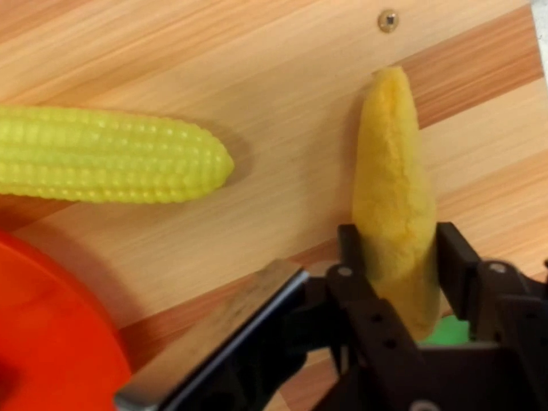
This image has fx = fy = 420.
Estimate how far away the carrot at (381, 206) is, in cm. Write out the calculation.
Real size ≈ 3.2 cm
Opposite edges: (352, 209), (434, 201)
Size in pixels = √((434 − 352)² + (209 − 201)²) = 82 px
Depth = focal length × real size ÷ size in pixels = 420 × 3.2 ÷ 82 = 16.4 cm
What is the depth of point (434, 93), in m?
0.167
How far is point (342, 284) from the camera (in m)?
0.124
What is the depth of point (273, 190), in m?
0.175
